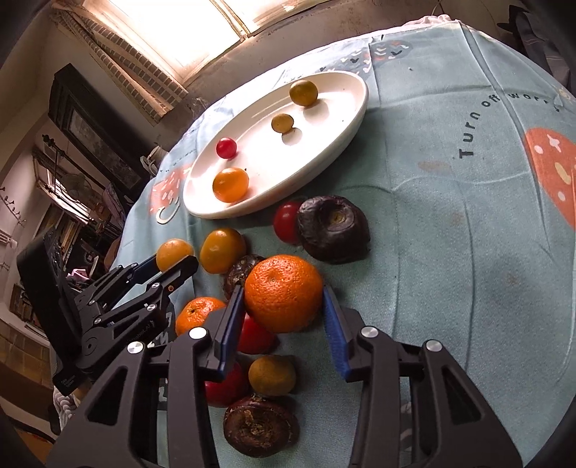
Does the white plate at pixel <279, 163> lie farther from the camera than the small red tomato at pixel <256, 340>, or closer to it? farther
Does sliding the white plate at pixel <279, 163> across to the orange fruit at pixel <283, 288> bring it closer to the camera or take it farther from the camera? closer
Tell me whether the white plate at pixel <279, 163> needs to go down or up in the image to reach the orange fruit at pixel <283, 288>. down
Is the width of the orange fruit at pixel <283, 288> shorter than 0.8 inches? Write 1 for yes and 0 for no. 0
Up or down: where is the white plate at pixel <279, 163> in the image relative to the small red tomato at pixel <256, 340>? up
